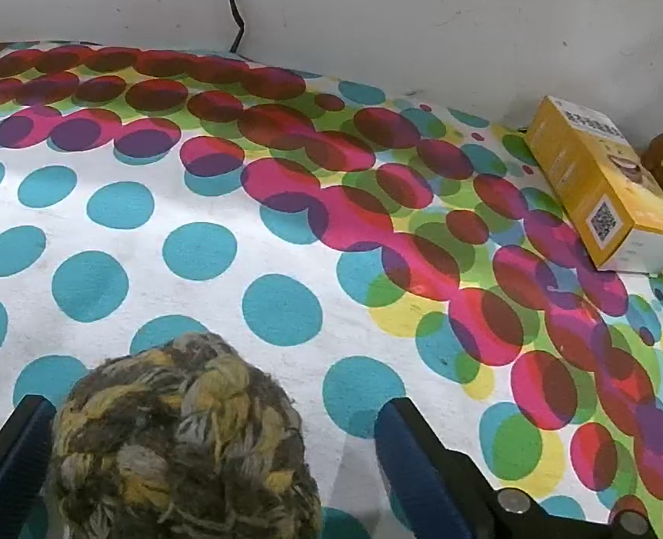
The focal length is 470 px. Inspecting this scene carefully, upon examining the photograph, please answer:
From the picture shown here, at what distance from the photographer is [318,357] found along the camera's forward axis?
133mm

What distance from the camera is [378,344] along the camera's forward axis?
0.459 feet

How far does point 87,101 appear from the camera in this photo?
191 mm

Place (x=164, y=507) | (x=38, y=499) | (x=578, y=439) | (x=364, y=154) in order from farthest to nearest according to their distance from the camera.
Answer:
(x=364, y=154) > (x=578, y=439) > (x=38, y=499) > (x=164, y=507)

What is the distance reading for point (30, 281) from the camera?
5.00 inches

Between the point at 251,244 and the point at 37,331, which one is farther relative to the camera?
the point at 251,244

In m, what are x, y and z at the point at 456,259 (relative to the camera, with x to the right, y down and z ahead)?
(0.046, -0.004, 0.169)

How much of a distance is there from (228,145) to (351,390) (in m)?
0.111

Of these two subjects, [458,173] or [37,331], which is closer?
[37,331]

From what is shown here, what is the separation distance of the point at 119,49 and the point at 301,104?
113 millimetres

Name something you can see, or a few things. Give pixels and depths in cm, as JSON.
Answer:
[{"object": "yellow box", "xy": [604, 187], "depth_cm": 17.7}, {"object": "dotted tablecloth", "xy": [102, 280], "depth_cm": 13.3}, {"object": "yellow-and-grey yarn ball", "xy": [188, 472], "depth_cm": 6.5}]

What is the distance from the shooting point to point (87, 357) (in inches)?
4.58

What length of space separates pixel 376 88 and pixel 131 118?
12.7 centimetres

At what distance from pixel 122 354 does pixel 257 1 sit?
0.614 feet

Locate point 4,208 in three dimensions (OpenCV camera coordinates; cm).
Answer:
(-11.9, -2.4, 14.3)

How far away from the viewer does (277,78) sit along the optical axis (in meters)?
0.226

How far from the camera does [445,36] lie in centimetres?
21.5

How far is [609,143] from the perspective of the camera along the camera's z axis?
19.9 centimetres
